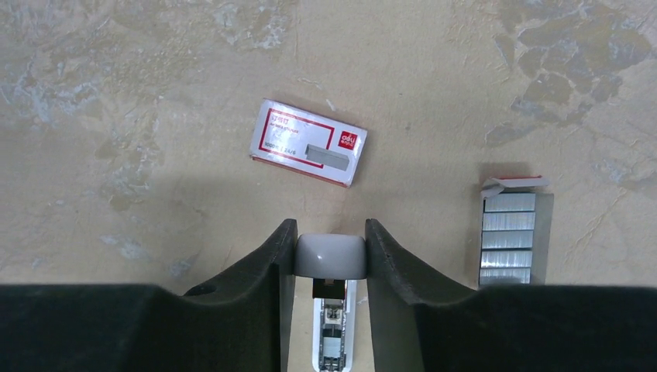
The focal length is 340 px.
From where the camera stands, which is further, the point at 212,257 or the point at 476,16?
the point at 212,257

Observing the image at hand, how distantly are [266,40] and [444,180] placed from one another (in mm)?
149

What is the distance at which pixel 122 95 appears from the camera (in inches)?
8.88

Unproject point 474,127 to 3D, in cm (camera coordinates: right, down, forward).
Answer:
(9.3, -4.2, 22.2)

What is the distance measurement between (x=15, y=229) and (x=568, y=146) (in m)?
0.395

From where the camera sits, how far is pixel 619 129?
0.720 feet

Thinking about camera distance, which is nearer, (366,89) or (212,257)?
(366,89)

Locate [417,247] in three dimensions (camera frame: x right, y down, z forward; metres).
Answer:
(0.058, 0.040, 0.238)

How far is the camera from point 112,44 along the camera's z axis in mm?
220

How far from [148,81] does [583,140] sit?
0.293 metres

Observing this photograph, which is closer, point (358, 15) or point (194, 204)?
point (358, 15)

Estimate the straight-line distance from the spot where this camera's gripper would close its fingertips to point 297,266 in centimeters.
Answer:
2.7

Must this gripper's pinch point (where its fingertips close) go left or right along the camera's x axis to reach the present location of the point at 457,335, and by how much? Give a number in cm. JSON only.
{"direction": "right", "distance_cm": 2.0}

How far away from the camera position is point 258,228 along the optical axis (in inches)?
9.40

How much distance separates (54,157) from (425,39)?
0.875ft

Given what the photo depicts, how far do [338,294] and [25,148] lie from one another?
251 mm

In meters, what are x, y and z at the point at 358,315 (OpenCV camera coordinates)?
(0.017, 0.092, 0.248)

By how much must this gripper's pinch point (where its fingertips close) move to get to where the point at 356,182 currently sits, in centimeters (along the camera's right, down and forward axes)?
(1.7, -2.1, 8.1)

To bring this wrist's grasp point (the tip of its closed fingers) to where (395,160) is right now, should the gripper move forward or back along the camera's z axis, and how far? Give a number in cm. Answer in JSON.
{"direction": "forward", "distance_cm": 7.8}

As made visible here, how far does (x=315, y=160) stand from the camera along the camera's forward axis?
214 millimetres

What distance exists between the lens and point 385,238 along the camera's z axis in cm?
11.7

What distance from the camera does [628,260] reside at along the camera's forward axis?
0.235 metres

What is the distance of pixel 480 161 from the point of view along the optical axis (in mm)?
226

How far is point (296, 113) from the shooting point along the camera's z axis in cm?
20.9

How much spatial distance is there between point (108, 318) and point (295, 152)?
18.5 cm
